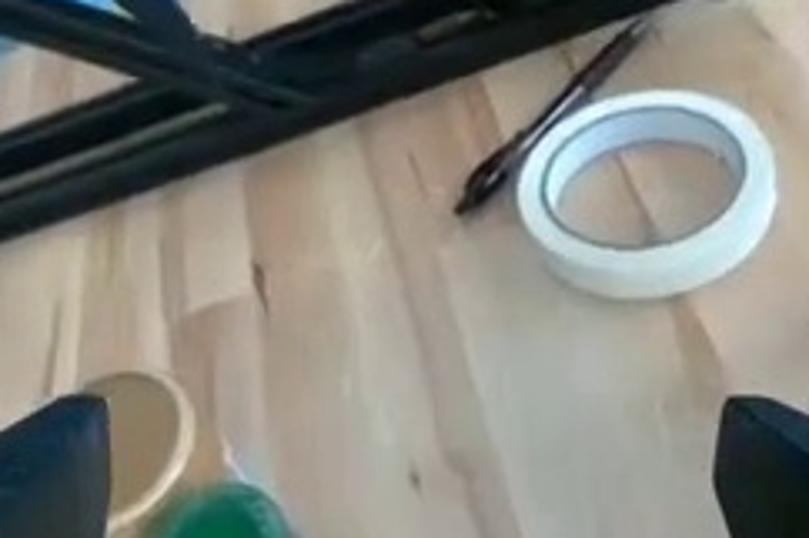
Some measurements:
(1) Let's figure out how wide the white tape roll is. Answer in cm. No need to be exact. Leave out the unit.
Solution: 10
(2) How far from the camera would you say the white tape roll is? Answer in cm. No need to be exact. Leave out the unit.
Solution: 42
